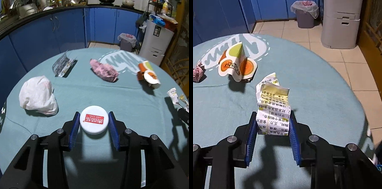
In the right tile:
How much distance lies between the lined waste bin at (305, 13) and the crumpled printed leaflet at (272, 107), point to point? Answer in a sentence.

Taking depth into account, the lined waste bin at (305, 13) and the crumpled printed leaflet at (272, 107) are 56.2 inches apart.

Looking at the crumpled printed leaflet at (272, 107), how wide is it? Answer in a sentence.

The span of the crumpled printed leaflet at (272, 107) from edge to edge is 1.1 inches.

In this picture, how far from the camera is the crumpled printed leaflet at (272, 107)? Answer in a sentence.

Measured from the camera, the crumpled printed leaflet at (272, 107) is 4.4 inches away.

What depth does the camera see the lined waste bin at (305, 13) at? Answer in a sentence.

The camera sees the lined waste bin at (305, 13) at a depth of 49.2 inches.

